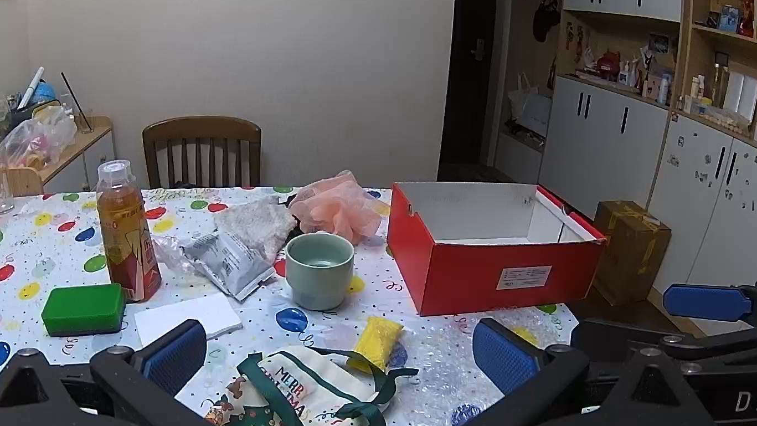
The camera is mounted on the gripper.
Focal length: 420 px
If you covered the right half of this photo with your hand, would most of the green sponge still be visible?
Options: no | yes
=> yes
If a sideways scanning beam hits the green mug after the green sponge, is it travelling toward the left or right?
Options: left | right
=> right
